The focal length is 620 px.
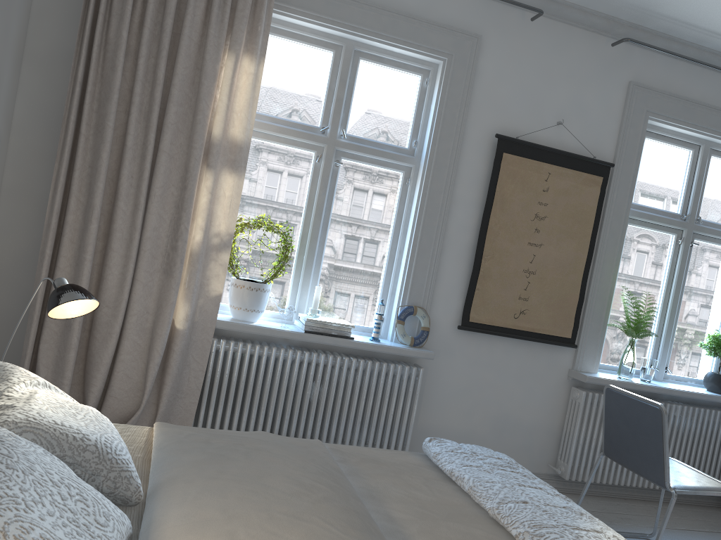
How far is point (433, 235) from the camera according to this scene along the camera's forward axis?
3.52 meters

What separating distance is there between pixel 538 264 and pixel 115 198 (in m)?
2.34

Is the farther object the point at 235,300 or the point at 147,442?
the point at 235,300

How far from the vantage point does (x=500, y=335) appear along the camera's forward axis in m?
3.64

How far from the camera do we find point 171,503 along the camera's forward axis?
52.2 inches

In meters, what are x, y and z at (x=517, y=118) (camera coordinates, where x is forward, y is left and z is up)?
(3.61, -0.91, 0.94)

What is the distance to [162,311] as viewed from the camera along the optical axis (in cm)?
291

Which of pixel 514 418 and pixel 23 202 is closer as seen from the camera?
pixel 23 202

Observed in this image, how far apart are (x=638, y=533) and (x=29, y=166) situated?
3.60m

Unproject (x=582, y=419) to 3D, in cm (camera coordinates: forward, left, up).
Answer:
(375, -133, -83)

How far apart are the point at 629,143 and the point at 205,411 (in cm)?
292

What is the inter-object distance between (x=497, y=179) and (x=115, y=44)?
2.08 m

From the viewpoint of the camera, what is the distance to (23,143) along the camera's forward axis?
2.98 m

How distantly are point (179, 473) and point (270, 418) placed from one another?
5.82 feet

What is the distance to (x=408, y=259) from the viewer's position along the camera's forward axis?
3.51 metres

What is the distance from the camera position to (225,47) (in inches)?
118

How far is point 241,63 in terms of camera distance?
3003mm

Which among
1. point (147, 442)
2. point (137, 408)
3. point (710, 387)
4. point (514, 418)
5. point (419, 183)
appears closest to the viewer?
point (147, 442)

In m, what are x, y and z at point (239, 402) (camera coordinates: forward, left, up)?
(3.19, 0.62, -0.62)

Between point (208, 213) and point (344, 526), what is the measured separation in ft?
6.48

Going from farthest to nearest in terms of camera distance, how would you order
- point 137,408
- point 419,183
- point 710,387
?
point 710,387
point 419,183
point 137,408

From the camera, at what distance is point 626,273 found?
4.02 meters

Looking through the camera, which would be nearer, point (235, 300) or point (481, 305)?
point (235, 300)
